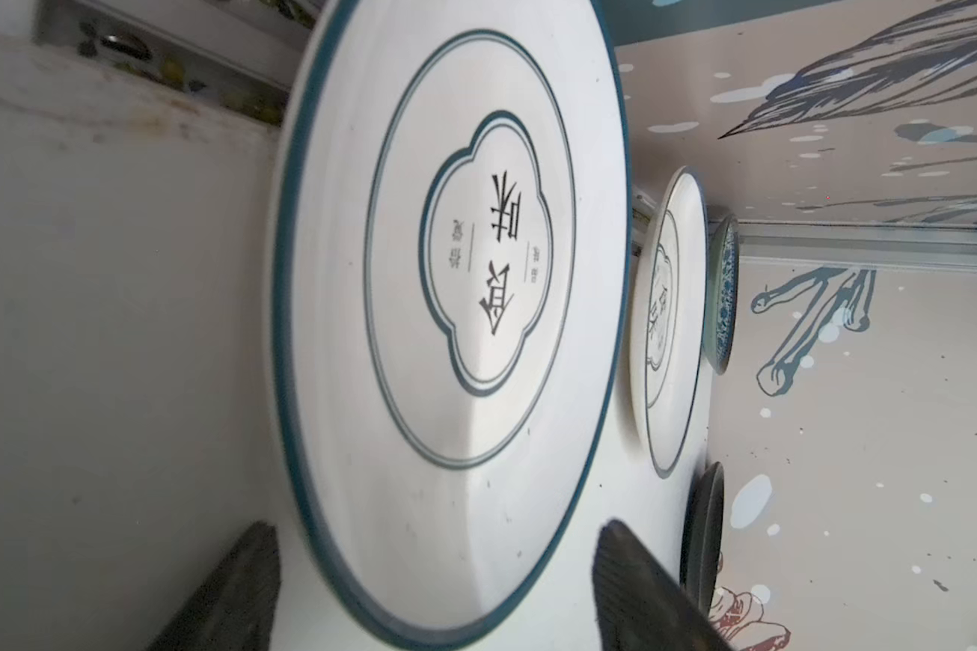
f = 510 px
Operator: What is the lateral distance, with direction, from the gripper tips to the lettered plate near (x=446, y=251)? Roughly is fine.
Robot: Right: 5 mm
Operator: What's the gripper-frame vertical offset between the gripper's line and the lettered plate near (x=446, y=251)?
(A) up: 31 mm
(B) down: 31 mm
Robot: A
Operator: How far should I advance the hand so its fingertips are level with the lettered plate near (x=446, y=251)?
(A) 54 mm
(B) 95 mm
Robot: A
